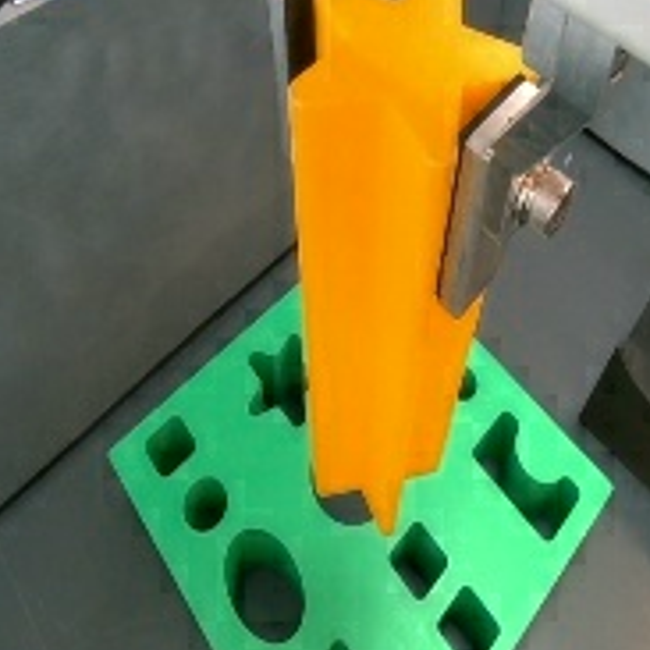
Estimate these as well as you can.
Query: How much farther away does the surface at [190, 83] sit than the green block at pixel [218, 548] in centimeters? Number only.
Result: 10.9
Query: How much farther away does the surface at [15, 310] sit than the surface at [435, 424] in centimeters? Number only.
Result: 18.4
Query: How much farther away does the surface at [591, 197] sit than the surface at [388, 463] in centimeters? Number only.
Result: 34.0
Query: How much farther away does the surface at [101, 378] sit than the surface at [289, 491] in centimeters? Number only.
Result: 7.0
